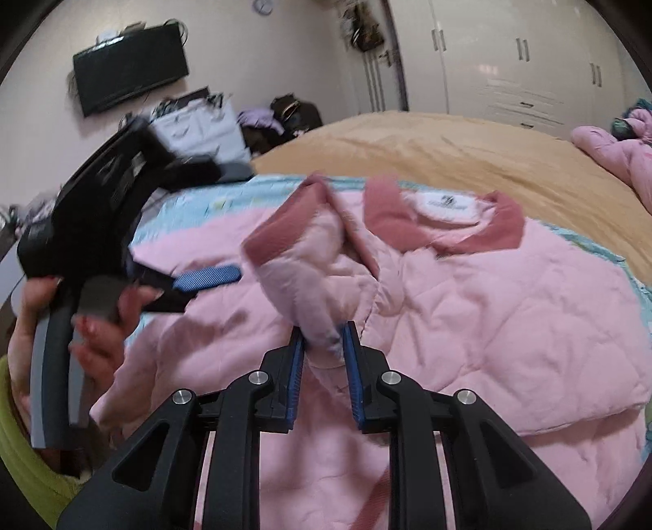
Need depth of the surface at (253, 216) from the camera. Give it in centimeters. 38.1
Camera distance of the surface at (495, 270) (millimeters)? 226
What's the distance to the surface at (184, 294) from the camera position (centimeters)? 19.2
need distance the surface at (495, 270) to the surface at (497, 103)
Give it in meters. 2.379
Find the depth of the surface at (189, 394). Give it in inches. 2.6
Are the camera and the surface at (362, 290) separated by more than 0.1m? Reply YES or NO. YES
